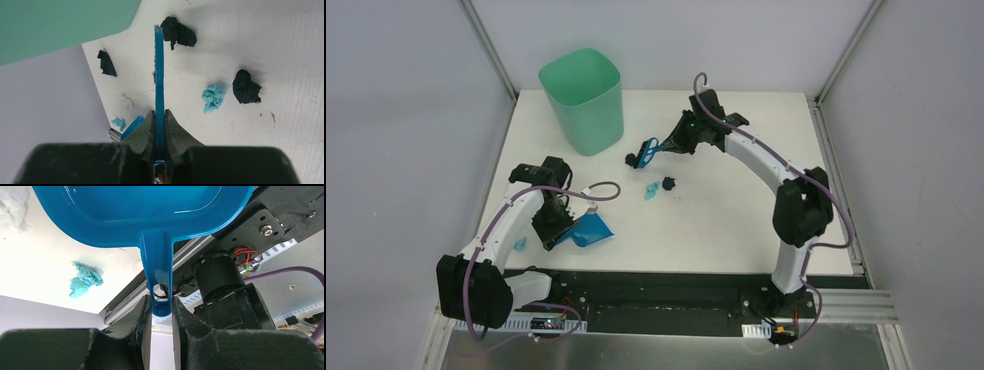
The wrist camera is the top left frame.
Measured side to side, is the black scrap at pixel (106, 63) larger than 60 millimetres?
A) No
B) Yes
A
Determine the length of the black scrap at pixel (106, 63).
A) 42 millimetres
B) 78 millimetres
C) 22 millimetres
B
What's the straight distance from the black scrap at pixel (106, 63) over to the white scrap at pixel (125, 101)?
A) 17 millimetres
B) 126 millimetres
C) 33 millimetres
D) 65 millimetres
B
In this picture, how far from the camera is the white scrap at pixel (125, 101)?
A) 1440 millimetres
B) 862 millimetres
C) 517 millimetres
C
